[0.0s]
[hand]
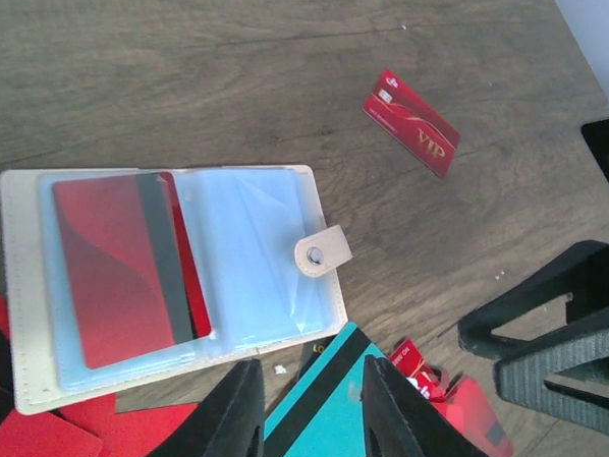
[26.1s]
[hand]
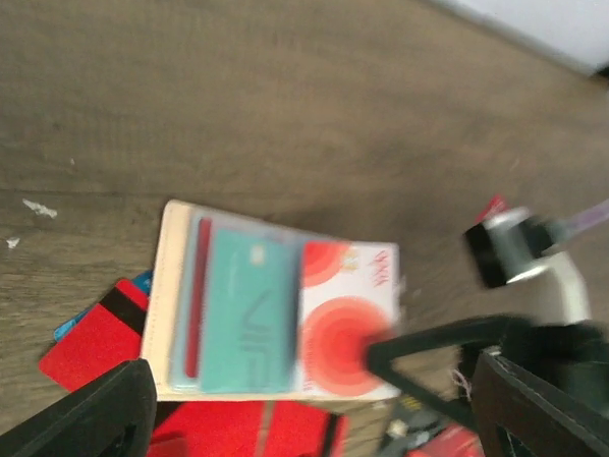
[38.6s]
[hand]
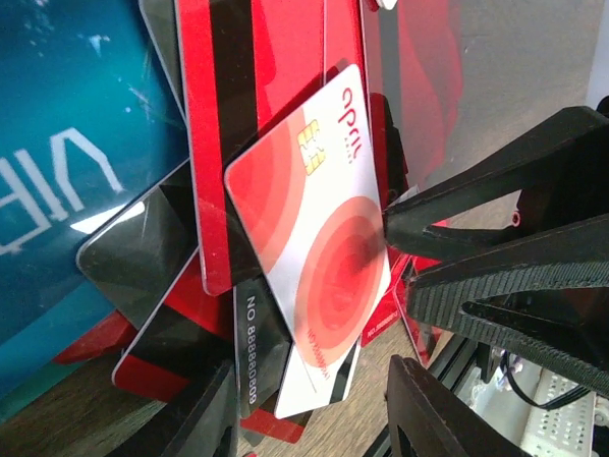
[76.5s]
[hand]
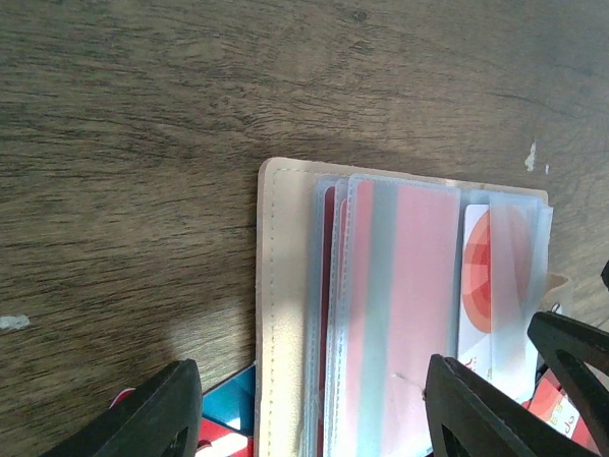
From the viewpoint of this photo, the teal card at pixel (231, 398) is 10.8 centimetres away.
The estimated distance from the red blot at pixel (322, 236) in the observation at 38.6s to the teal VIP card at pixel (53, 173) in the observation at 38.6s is 6.6 centimetres.
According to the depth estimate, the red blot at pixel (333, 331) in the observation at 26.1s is 21.8 centimetres from the camera.
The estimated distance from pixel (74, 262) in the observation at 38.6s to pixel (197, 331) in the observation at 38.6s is 3.1 centimetres.
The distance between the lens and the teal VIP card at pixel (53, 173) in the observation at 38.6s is 5.9 centimetres.
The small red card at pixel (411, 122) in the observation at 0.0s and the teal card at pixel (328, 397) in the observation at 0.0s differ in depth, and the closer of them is the teal card.
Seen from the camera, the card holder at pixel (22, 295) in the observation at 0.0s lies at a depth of 16.6 centimetres.
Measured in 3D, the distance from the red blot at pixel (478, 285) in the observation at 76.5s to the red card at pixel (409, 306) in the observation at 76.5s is 4.5 centimetres.
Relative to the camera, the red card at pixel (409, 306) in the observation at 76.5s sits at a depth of 12.6 centimetres.
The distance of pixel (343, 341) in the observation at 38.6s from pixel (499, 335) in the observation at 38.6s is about 4.9 centimetres.
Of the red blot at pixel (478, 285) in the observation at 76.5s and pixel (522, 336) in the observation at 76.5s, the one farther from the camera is pixel (522, 336) in the observation at 76.5s.
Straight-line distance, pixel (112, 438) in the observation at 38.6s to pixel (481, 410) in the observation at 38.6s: 36.2 centimetres.
